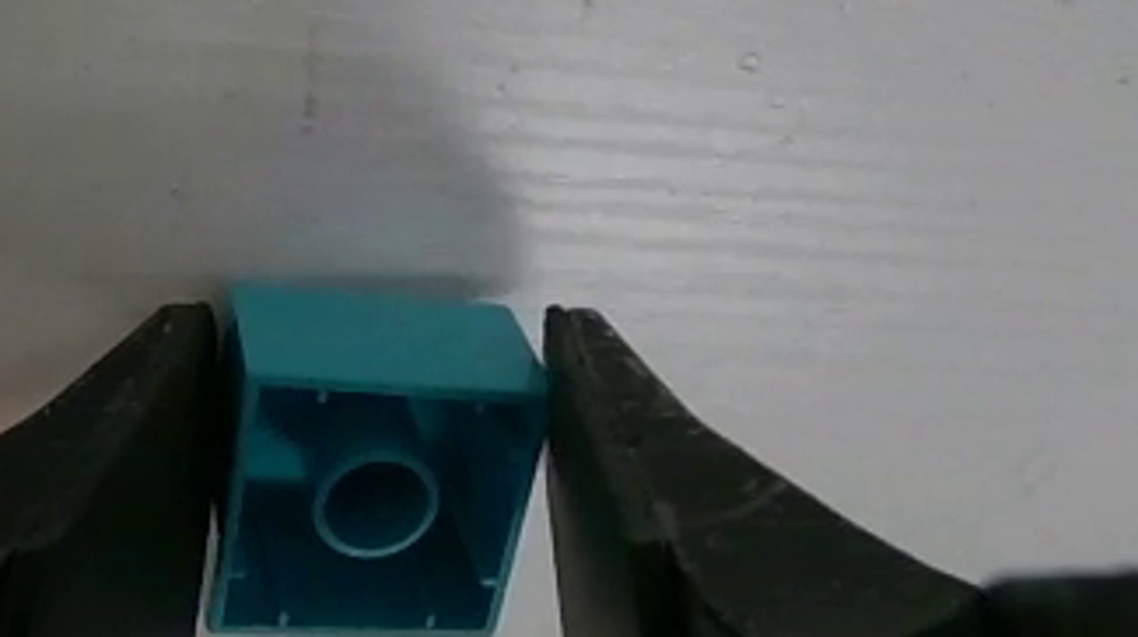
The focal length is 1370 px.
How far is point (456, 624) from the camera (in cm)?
14.6
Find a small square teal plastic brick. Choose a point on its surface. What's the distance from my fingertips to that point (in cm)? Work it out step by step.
Where the fingertips would meet: at (376, 337), depth ≈ 14.9 cm
Small square teal plastic brick: at (393, 411), depth ≈ 14.2 cm
Ahead = object depth - fingertip depth = 14.2 - 14.9 = -0.7 cm
Right of the fingertips ≈ 0.2 cm
Down from the fingertips ≈ 0.7 cm
Total distance = √(ahead² + right² + down²) = √((-0.7)² + 0.2² + 0.7²) = 1.0 cm
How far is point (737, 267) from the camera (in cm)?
16.5
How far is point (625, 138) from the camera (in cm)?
15.4
